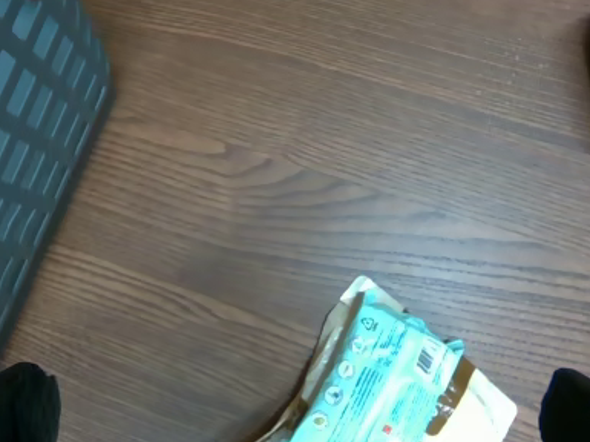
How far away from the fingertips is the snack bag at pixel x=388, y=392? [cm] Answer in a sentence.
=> Distance from the claw tips to the snack bag at pixel x=388, y=392 is estimated at 26.4 centimeters.
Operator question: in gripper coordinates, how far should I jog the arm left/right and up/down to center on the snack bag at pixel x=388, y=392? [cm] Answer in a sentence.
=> The in-plane displacement from the gripper axis to the snack bag at pixel x=388, y=392 amounts to 6.7 centimeters right and 18.2 centimeters down.
